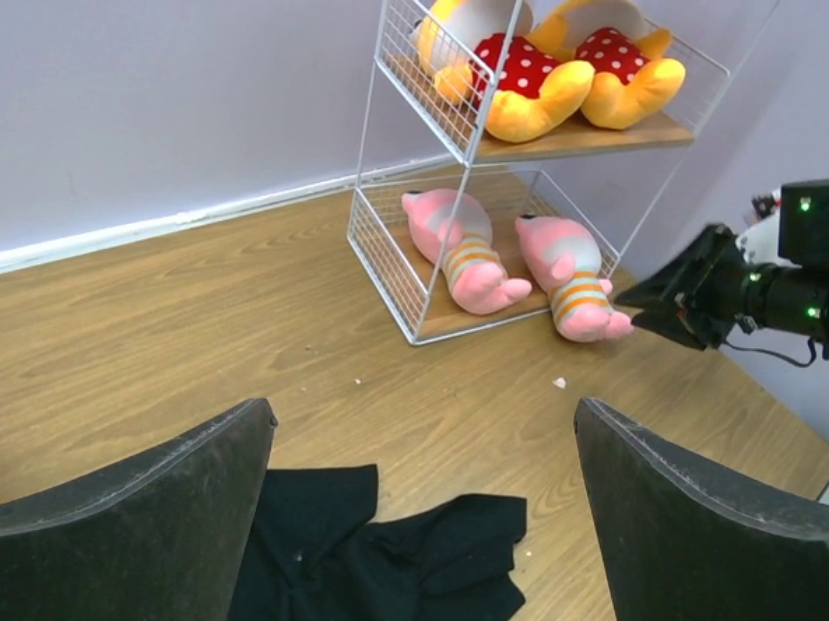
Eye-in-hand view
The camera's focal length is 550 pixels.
By how much should the gripper move forward to bring its tips level with the black garment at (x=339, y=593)?
A. 2.2 cm B. 4.0 cm
B. 4.0 cm
My fingers vs the black garment: how far apart, left to right?
A. right by 7.5 cm B. left by 7.5 cm
B. left by 7.5 cm
